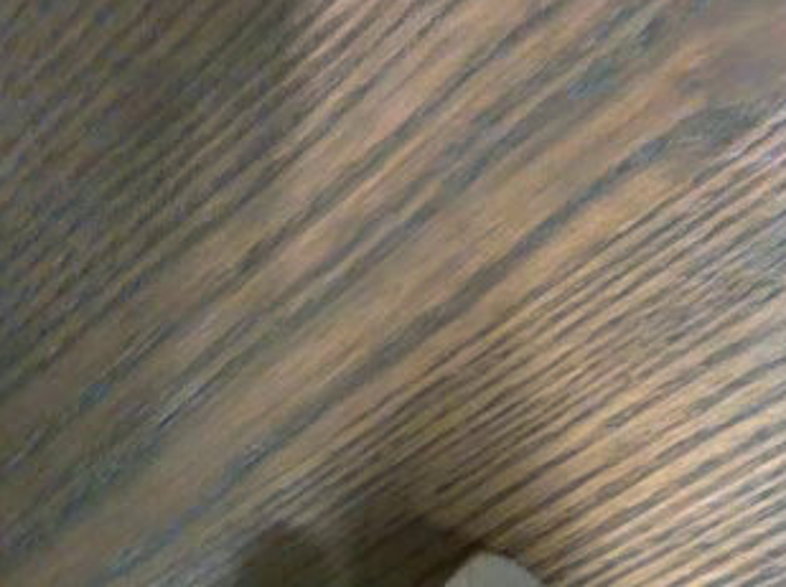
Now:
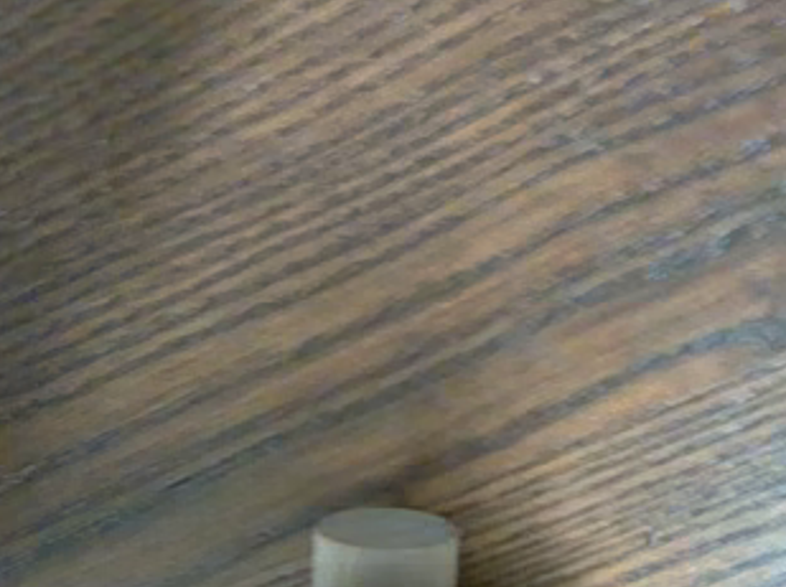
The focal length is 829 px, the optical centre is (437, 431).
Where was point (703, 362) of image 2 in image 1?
[645, 176]
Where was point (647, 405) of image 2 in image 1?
[596, 237]
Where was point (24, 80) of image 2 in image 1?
out of view
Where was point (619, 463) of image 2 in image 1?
[580, 305]
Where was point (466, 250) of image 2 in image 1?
[378, 120]
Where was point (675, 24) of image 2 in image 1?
out of view
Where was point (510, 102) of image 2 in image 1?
out of view
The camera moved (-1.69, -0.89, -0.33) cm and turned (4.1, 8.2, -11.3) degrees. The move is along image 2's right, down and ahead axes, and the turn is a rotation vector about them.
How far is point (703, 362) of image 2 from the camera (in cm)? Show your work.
Same point in image 1: (645, 176)
Lens distortion: small
Without the rotation = (645, 176) rotated by (-4.1, -8.2, 11.3) degrees = (558, 278)
Shift in x = 558 - 703 = -145 px
Pixels from centre = 558 - 437 = 121 px
Depth = (focal length × move right - pixels from centre × move ahead) / shift = (829 × (-1.69) - 121 × (-0.33)) / (-145) = (-1401.01 - (-39.93)) / (-145) = -1361.08 / (-145) = 9.4 cm
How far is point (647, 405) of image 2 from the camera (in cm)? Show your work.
Same point in image 1: (596, 237)
Lens distortion: small
Without the rotation = (596, 237) rotated by (-4.1, -8.2, 11.3) degrees = (503, 324)
Shift in x = 503 - 647 = -144 px
Pixels from centre = 503 - 437 = 66 px
Depth = (focal length × move right - pixels from centre × move ahead) / shift = (829 × (-1.69) - 66 × (-0.33)) / (-144) = (-1401.01 - (-21.78)) / (-144) = -1379.23 / (-144) = 9.6 cm
